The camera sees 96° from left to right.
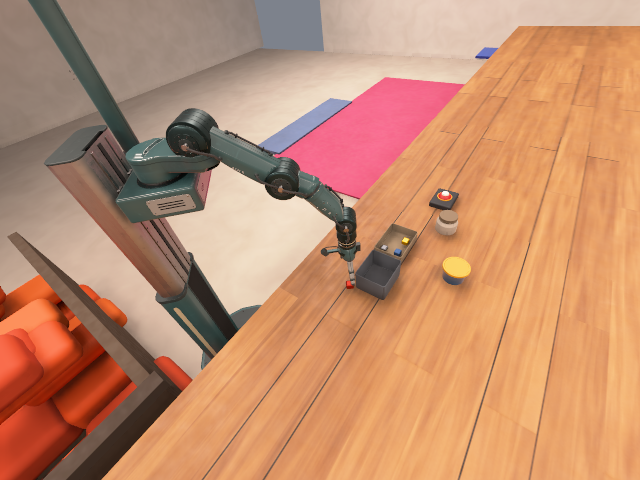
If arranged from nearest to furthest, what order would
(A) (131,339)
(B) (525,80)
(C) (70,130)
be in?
(A) (131,339) < (B) (525,80) < (C) (70,130)

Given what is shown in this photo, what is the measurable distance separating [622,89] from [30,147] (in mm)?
7205

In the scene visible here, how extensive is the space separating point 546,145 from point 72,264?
365.3 centimetres

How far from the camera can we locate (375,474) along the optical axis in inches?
27.86

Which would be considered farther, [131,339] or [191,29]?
[191,29]

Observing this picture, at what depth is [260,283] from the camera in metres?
2.153

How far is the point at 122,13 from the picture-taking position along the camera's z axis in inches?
208.93

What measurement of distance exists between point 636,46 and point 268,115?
4.097 meters

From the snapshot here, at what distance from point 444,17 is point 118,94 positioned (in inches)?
248.54

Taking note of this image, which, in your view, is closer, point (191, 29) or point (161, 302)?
point (161, 302)

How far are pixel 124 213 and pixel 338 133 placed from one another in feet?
10.836

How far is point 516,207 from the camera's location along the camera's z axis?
1.313m

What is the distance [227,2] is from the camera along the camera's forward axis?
22.235 feet

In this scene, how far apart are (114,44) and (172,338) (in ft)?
20.389

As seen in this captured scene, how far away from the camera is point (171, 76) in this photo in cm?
635.3

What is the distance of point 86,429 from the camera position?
138.0 cm

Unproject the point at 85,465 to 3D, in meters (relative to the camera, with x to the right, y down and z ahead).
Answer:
(-0.690, 0.663, 0.846)

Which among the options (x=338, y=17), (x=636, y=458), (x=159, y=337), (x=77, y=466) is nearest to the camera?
(x=636, y=458)

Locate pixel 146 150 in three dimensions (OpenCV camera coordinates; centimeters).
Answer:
(-43.8, -22.6, 72.7)

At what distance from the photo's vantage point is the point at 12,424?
1421 mm

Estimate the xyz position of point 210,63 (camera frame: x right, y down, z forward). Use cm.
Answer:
(-264.6, -426.5, 695.5)

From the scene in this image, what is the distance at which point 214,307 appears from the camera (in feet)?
4.202
